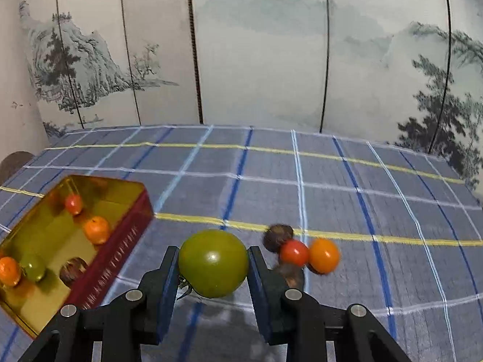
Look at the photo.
### If this photo were converted to a disparity image with closer points shown lighter, which would be darker, the big green fruit at (213, 262) or the dark fruit at (278, 234)?
The dark fruit

### A robot ignoring depth compares the image sizes of the big green fruit at (213, 262) and the red fruit at (294, 252). Would it overestimate or underestimate the true size of the red fruit at (294, 252) relative to the big green fruit at (213, 262)?
Underestimate

### If the picture were rotated 90 degrees clockwise, would the red fruit at (294, 252) appear above or below the big green fruit at (213, 262)?
Below

### If a laser pointer's dot moved from the red fruit at (294, 252) to the big green fruit at (213, 262) on a screen displaying this picture, would it travel left or right?
Left

